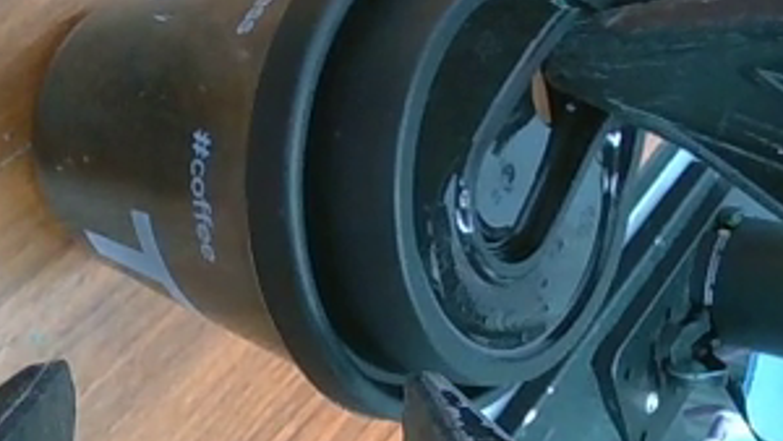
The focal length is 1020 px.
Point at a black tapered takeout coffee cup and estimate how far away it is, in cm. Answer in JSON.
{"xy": [322, 150], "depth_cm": 15.2}
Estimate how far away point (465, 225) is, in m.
0.162
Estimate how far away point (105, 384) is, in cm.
25.5
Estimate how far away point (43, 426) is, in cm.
12.9
